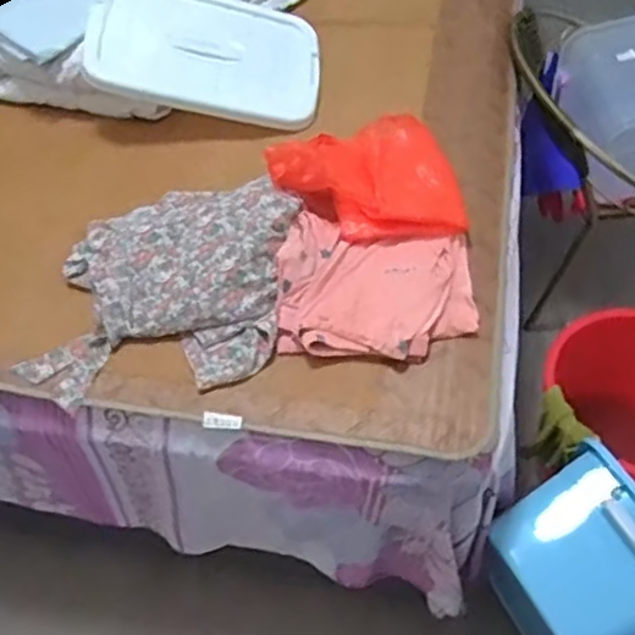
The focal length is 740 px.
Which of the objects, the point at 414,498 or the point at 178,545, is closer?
the point at 414,498

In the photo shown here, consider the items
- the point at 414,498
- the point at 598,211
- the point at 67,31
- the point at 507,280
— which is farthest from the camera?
the point at 598,211

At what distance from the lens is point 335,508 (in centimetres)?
100.3

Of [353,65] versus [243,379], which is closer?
[243,379]

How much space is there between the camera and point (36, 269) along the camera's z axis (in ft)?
3.565

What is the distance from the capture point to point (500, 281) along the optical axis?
106.7 centimetres

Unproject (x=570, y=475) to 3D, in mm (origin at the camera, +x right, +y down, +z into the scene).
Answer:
(365, 228, 1067)

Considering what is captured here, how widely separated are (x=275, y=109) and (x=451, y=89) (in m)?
0.332

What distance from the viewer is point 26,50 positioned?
46.71 inches

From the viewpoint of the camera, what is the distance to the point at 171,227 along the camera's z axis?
3.431ft

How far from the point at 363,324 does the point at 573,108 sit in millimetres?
743

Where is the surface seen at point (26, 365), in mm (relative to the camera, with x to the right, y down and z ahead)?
(-385, 64, 976)

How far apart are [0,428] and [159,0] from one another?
2.505 ft

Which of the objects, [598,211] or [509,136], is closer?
[509,136]

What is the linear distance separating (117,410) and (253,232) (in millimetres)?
296

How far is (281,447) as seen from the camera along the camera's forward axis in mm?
924

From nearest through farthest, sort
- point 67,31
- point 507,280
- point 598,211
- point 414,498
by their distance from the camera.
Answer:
point 414,498, point 507,280, point 67,31, point 598,211

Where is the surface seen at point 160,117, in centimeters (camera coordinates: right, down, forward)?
(-26.7, -34.0, 125.7)

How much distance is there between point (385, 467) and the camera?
0.911 m

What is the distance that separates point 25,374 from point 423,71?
0.865 metres

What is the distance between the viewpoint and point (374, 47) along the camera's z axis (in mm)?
1394

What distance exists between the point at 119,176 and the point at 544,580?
87.9 centimetres

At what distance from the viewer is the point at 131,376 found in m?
0.965
